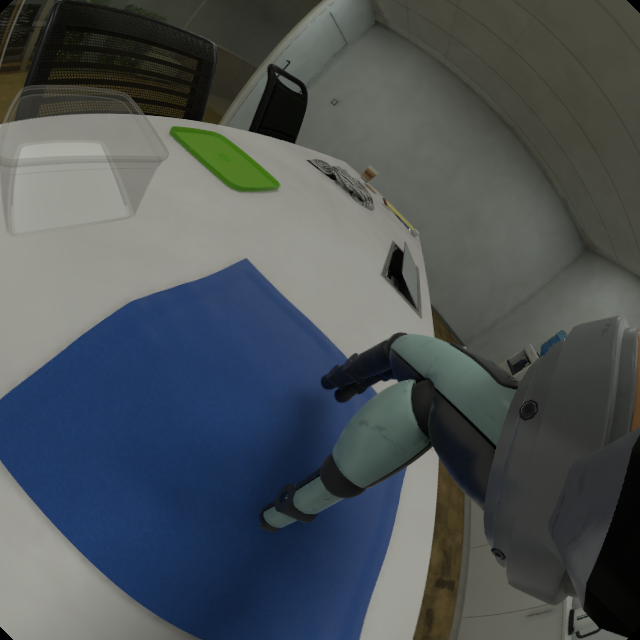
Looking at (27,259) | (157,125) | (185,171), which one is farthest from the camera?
(157,125)

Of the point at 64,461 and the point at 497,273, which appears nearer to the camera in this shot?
the point at 64,461

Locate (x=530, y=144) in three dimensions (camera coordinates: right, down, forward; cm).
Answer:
(267.6, -223.1, 211.2)

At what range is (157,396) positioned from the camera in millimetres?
140

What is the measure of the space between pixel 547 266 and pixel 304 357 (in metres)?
4.33

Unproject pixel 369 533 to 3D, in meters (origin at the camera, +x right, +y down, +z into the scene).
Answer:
(0.041, 0.177, 0.170)

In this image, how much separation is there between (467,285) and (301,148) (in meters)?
3.35

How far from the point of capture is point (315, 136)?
3.16 meters

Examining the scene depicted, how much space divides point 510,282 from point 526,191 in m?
1.35

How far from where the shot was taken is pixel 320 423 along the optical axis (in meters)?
0.21

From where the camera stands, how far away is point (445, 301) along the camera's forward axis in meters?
3.69

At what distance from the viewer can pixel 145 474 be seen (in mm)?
107

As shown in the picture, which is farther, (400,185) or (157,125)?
(400,185)

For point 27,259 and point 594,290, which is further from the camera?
point 594,290

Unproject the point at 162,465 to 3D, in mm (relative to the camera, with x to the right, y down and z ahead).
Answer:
(-89, 82, 117)

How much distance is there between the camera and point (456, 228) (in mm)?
3169

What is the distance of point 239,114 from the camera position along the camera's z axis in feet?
7.80

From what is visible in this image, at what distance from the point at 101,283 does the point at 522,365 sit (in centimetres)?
312.4

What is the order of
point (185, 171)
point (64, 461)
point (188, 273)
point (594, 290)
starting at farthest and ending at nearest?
point (594, 290) > point (185, 171) > point (188, 273) > point (64, 461)

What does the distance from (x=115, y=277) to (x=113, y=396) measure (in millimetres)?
97

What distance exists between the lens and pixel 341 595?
118 millimetres

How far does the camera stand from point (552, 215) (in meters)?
2.53

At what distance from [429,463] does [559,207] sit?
4.24m
